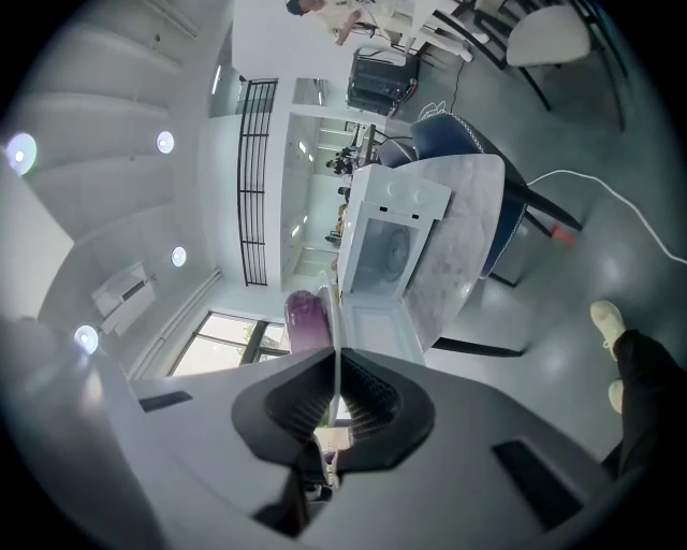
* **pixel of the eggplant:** (303, 317)
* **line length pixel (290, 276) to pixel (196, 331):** 3452 mm.
